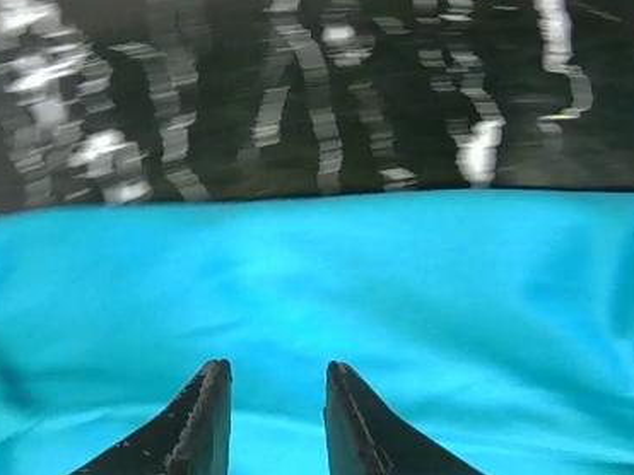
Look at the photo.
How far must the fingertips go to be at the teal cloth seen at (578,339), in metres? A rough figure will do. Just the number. 0.18
